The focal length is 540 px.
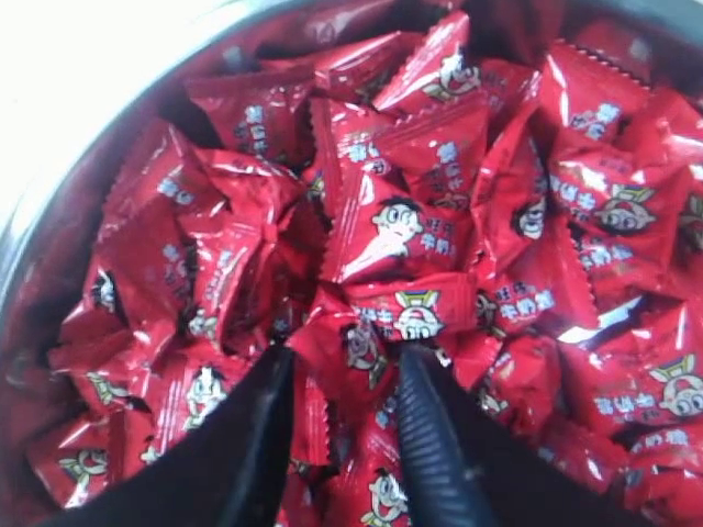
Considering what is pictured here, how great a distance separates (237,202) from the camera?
0.467 ft

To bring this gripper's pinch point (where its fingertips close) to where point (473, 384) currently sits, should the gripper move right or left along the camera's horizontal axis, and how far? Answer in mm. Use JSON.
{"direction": "right", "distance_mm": 32}

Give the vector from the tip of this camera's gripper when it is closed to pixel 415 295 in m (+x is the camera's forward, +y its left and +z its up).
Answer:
(0.012, -0.017, 0.018)

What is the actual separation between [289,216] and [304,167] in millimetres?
25

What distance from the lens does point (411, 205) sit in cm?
13.7

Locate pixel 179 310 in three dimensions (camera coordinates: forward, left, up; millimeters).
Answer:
(141, 44, -18)

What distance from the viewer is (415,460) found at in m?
0.099

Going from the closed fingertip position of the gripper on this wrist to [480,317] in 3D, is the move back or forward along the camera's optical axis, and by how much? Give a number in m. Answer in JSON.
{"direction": "forward", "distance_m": 0.022}

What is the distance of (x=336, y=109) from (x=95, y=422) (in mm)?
109

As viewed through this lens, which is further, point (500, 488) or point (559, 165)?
point (559, 165)

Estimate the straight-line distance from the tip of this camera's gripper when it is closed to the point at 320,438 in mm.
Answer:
28

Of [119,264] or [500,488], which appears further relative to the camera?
[119,264]

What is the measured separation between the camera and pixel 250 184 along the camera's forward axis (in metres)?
0.140

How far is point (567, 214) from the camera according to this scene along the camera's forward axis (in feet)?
0.439

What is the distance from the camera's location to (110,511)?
0.060 m

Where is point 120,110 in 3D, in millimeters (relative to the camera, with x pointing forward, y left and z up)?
(139, 59, 33)

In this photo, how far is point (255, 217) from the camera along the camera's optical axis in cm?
13.6

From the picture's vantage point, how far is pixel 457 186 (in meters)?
0.139

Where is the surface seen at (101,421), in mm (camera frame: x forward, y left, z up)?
(151, 69, -50)

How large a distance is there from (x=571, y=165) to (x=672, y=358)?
5.2 centimetres

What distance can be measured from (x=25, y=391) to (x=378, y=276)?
0.102 m

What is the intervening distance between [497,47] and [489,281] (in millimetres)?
61

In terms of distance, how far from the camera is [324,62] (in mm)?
142

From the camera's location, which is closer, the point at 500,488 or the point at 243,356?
the point at 500,488

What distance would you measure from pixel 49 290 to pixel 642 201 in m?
0.151
